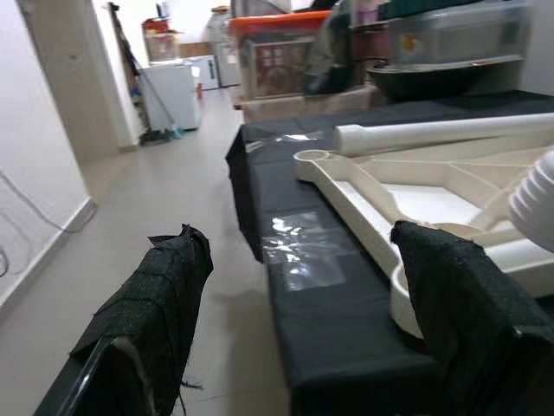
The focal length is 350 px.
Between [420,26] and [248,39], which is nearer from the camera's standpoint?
[420,26]

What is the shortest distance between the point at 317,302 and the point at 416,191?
25.4 cm

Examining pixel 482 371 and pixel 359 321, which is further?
pixel 359 321

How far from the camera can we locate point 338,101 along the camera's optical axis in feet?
4.336

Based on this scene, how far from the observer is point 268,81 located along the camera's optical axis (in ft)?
4.254

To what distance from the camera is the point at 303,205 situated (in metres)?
0.462

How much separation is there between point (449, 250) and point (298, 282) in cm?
24.9

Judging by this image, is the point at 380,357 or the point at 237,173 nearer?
the point at 380,357

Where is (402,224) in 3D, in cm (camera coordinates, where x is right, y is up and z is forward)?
(3.8, -0.5, 11.1)

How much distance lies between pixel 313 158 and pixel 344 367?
1.262 ft

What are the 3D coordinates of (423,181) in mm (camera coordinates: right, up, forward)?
(198, 38, 486)

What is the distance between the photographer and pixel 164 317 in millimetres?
71

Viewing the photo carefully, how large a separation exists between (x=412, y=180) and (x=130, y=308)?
1.568 ft

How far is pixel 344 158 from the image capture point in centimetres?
52.8

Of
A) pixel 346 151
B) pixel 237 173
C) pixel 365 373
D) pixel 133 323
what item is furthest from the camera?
pixel 237 173

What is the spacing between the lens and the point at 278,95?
4.342ft

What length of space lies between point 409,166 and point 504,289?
45.3cm

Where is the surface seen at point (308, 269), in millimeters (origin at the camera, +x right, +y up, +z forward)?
(26, -58, 336)

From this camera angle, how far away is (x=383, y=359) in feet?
0.775

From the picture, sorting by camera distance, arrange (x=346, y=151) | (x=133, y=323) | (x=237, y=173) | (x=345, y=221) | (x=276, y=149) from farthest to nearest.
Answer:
1. (x=237, y=173)
2. (x=276, y=149)
3. (x=346, y=151)
4. (x=345, y=221)
5. (x=133, y=323)

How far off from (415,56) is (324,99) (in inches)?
14.51

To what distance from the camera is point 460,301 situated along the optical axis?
7.2 cm

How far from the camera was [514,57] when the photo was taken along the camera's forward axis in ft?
3.140
